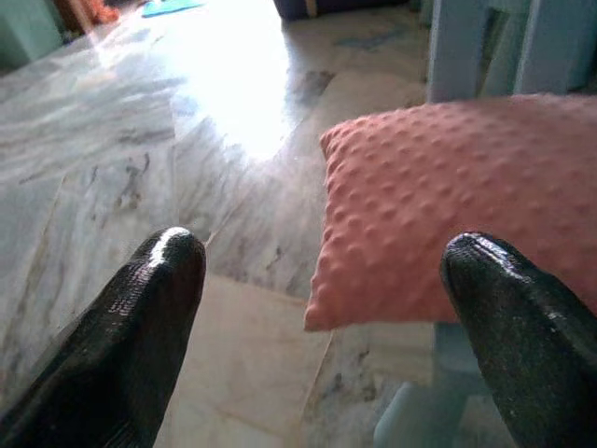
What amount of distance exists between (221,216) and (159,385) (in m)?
0.824

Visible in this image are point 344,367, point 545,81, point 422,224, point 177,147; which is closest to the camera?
point 422,224

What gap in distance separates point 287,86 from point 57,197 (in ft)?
2.550

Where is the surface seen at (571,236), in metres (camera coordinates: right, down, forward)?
(0.176, 0.010, 0.245)

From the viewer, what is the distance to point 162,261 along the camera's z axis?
81 mm

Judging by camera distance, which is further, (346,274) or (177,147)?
(177,147)

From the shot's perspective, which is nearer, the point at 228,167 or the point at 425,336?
the point at 425,336

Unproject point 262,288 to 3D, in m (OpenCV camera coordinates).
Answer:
(-0.075, 0.129, 0.730)

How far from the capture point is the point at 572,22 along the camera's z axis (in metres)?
0.365

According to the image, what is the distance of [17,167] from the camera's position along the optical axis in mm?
1146

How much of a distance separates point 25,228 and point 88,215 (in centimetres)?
15.9

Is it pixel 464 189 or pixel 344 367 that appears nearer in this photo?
pixel 464 189

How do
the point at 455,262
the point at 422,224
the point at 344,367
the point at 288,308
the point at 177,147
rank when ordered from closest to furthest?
the point at 455,262, the point at 422,224, the point at 344,367, the point at 288,308, the point at 177,147

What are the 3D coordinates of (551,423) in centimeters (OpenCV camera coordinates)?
(4.2, 3.4, 6.4)

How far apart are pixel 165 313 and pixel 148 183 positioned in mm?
1006

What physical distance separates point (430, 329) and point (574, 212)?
126 millimetres

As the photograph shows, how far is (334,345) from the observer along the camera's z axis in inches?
24.66

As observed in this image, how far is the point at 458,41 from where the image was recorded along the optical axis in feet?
1.260

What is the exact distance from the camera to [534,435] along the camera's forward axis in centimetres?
6.8

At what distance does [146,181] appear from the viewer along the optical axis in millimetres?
1009

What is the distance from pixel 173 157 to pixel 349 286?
912 mm

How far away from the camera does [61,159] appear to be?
3.767 ft

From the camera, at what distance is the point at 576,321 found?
0.063 m
